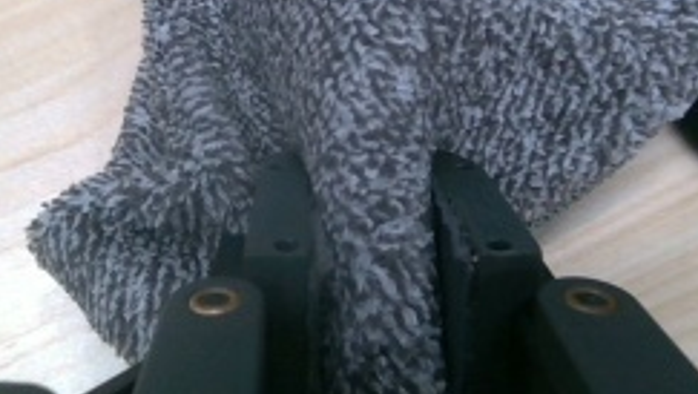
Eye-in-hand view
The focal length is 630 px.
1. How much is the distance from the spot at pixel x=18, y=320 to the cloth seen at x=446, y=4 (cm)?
10.7 centimetres
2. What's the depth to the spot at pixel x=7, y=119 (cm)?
13.6 centimetres
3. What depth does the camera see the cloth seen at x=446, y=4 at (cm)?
8.6 centimetres
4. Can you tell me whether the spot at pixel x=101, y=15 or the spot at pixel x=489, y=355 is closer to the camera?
The spot at pixel x=489, y=355
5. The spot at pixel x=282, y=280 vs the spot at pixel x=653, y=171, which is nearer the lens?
The spot at pixel x=282, y=280
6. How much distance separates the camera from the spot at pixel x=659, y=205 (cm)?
14.1 centimetres
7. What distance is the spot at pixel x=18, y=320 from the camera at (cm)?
12.8 centimetres
